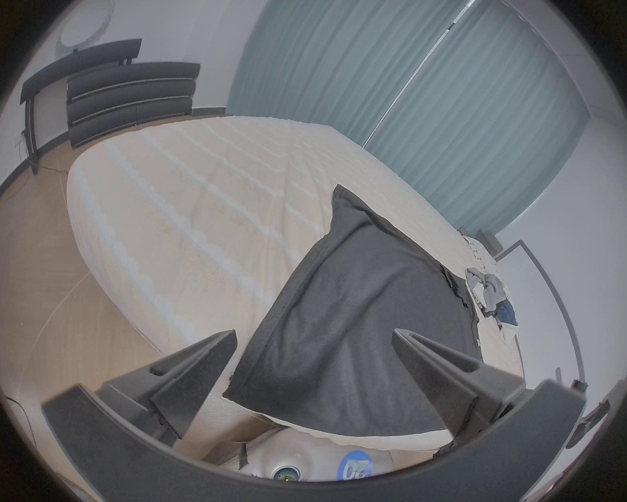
**Question:** What is the distance between pixel 213,194 and pixel 371,187, measured point to point?
[A] 42.9 inches
[B] 20.2 inches
**Answer:** B

**Question:** Depth of pixel 213,194 from the viewer?
[A] 14.0 inches
[B] 5.2 inches
[C] 23.0 inches
[D] 8.6 inches
**Answer:** D

**Question:** So how far away from us is pixel 290,289 in this picture?
[A] 7.3 inches
[B] 4.7 inches
**Answer:** A

**Question:** Looking at this photo, would you say pixel 235,284 is nearer to the camera than pixel 376,346?
[A] No
[B] Yes
**Answer:** B

**Question:** Which is at a greater distance from the camera, pixel 254,317 or pixel 371,187?
[A] pixel 371,187
[B] pixel 254,317
**Answer:** A

**Question:** Given 86 inches, is pixel 358,104 nearer the camera than that?
[A] No
[B] Yes
**Answer:** B

